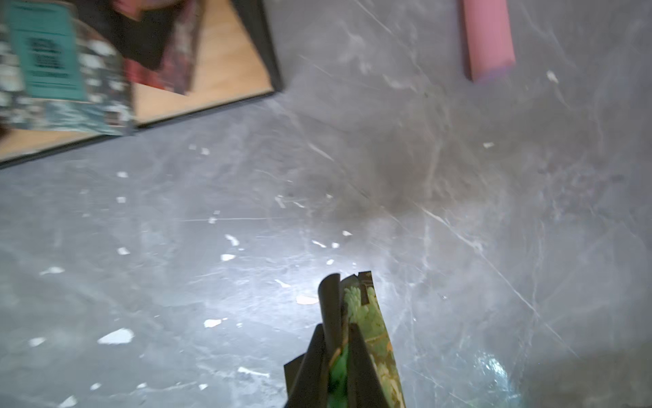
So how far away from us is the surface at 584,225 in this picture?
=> 189 mm
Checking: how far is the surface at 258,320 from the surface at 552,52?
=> 300 mm
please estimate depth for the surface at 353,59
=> 168 mm
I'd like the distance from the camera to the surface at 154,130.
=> 168 mm
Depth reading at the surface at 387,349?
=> 89 mm
